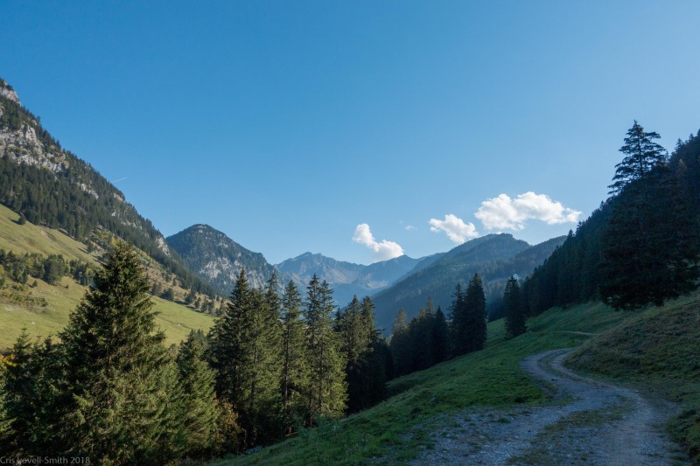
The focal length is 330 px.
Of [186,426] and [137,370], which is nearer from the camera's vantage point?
[137,370]

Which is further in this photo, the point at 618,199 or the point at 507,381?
the point at 618,199

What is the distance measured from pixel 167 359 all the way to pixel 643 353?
104ft

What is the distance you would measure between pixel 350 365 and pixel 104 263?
42.1 metres

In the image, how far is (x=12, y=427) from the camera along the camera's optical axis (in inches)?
947

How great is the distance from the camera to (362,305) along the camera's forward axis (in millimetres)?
63969

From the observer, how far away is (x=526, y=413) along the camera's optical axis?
15289mm

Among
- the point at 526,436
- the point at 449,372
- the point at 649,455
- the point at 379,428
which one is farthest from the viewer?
the point at 449,372

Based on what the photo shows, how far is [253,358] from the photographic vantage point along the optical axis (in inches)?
1430

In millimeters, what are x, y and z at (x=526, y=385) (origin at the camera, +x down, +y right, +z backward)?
(9904, 11469, -21531)

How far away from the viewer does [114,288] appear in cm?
2038

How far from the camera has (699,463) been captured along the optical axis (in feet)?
28.3

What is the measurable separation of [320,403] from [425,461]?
35.1 m

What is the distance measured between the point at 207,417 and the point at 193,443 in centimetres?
233

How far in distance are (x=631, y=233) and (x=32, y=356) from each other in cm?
5564

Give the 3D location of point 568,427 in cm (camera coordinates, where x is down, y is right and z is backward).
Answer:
(741, 829, -1257)

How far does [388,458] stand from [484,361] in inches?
1394

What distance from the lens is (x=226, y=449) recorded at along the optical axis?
32.3 meters

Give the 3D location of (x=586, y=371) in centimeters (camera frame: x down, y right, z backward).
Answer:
(1015, 1737, -2430)

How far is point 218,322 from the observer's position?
40.3m

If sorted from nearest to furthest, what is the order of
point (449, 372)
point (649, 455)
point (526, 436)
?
point (649, 455) < point (526, 436) < point (449, 372)

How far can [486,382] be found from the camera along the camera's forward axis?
23.7 meters

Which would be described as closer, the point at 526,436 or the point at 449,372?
the point at 526,436
